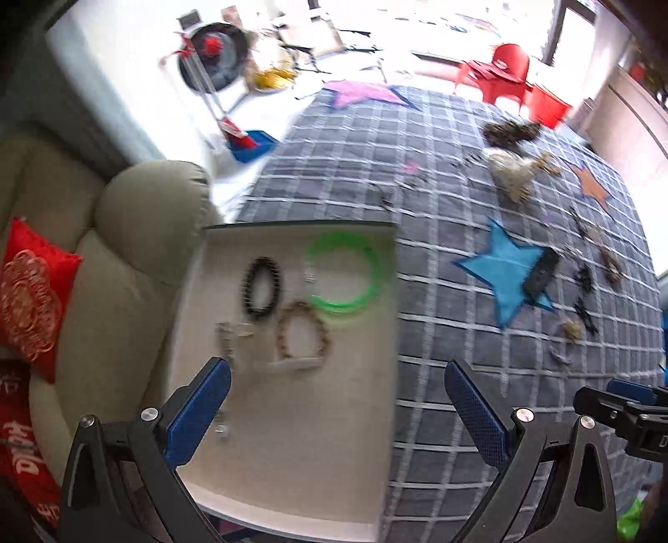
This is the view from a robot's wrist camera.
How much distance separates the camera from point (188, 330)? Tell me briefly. Maybe 236 millimetres.
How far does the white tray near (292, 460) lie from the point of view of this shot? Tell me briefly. That's 192 millimetres.
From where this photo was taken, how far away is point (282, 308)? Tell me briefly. 243 millimetres from the camera.
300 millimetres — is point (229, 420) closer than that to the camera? Yes.
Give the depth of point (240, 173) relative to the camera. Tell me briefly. Point (240, 173) sits about 1119 millimetres away.
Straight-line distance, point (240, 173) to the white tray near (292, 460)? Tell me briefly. I get 1244 millimetres.
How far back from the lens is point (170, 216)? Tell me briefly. Around 405 millimetres.
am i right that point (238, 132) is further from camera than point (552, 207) Yes.
